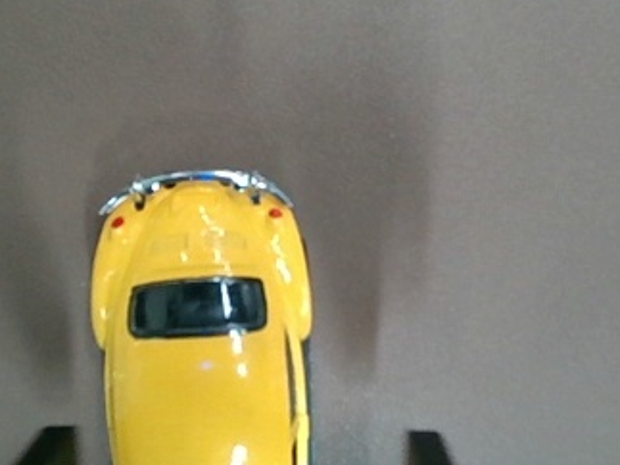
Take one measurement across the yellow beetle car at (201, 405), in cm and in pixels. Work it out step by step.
Physical size ≈ 3.9 cm
Endpoints: (106, 411), (307, 399)
Size in pixels = √((307 − 106)² + (411 − 399)²) = 201 px
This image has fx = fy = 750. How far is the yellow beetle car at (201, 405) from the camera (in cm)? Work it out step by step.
Depth = focal length × physical size ÷ size in pixels = 750 × 3.9 ÷ 201 = 14.6 cm
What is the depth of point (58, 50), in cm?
15.8
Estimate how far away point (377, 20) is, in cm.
16.3
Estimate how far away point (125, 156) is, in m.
0.163
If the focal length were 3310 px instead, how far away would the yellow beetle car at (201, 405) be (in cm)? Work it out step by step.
Depth = focal length × physical size ÷ size in pixels = 3310 × 3.9 ÷ 201 = 64.2 cm
